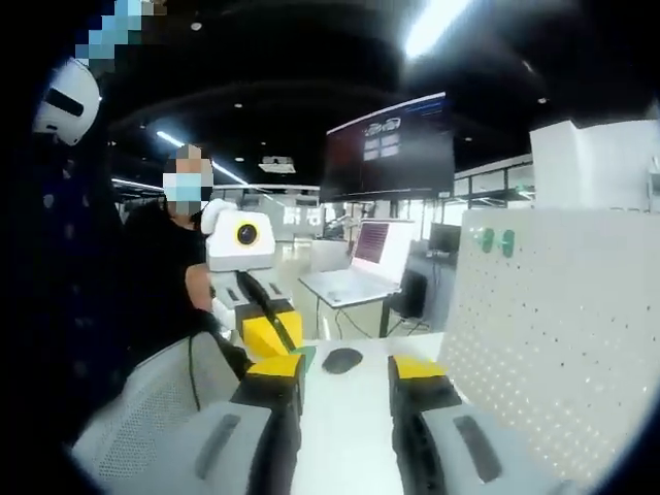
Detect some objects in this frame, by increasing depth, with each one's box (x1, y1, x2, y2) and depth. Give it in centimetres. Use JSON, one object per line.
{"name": "green plastic hook", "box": [501, 230, 516, 258], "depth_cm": 27.7}
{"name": "green plastic hook", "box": [482, 228, 495, 254], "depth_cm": 32.6}
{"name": "black computer mouse", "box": [322, 348, 363, 374], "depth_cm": 45.7}
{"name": "large black monitor", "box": [320, 93, 455, 202], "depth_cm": 61.7}
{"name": "silver laptop", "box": [300, 220, 415, 308], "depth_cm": 82.4}
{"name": "large black monitor", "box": [428, 223, 461, 254], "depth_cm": 269.4}

